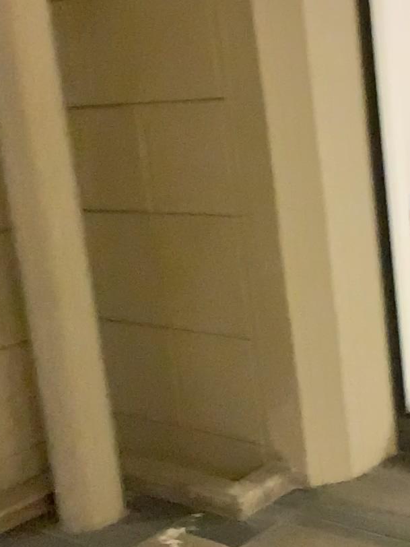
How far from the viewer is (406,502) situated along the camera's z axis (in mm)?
3364

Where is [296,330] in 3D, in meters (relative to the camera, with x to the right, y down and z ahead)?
(0.30, 0.18, 3.48)

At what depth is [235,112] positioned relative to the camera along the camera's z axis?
11.2 feet

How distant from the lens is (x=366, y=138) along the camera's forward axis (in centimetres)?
361

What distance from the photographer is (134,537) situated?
134 inches

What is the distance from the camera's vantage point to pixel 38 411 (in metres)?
3.85

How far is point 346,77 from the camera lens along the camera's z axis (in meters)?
3.48

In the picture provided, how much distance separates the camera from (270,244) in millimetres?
3440

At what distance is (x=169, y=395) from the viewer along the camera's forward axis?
397 cm

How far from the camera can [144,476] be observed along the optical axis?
12.9ft
